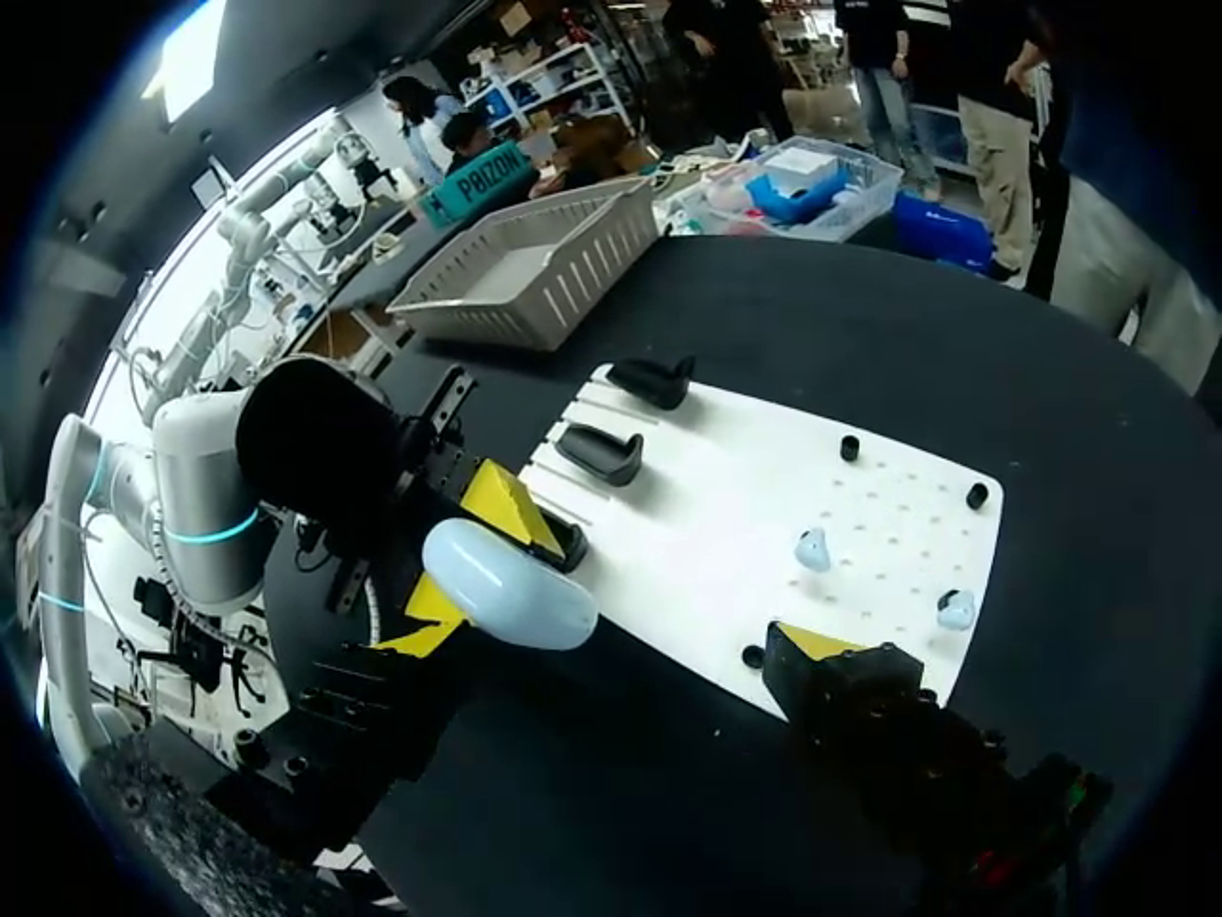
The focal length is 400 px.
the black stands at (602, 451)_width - 29 millimetres.
